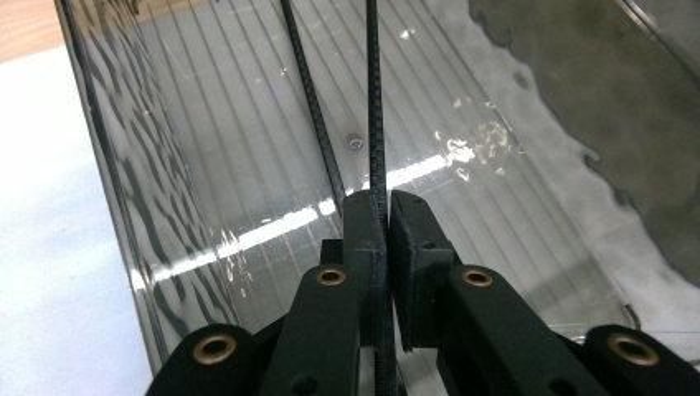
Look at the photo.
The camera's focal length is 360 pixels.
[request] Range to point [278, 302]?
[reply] ~14.5 cm
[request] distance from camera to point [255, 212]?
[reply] ~15.7 cm
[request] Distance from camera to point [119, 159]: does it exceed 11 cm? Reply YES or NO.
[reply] NO
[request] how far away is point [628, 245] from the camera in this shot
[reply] ~16.3 cm
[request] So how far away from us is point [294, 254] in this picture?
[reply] ~15.2 cm
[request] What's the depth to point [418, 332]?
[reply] ~7.6 cm
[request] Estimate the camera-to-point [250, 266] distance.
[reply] ~14.9 cm
